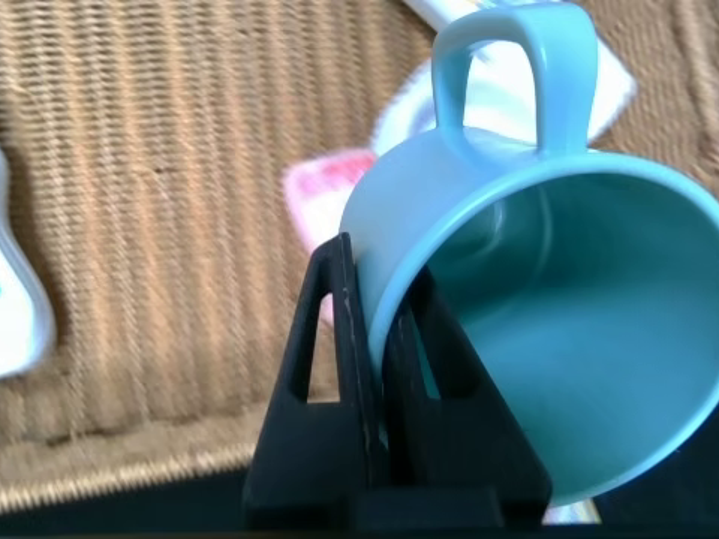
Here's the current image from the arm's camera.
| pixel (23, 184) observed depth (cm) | 24.5 |
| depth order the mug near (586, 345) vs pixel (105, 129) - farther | pixel (105, 129) |
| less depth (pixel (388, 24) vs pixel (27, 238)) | pixel (27, 238) |
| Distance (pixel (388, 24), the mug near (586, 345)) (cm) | 22.8 |
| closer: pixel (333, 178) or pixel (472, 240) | pixel (472, 240) |
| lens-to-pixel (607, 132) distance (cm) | 30.4 |
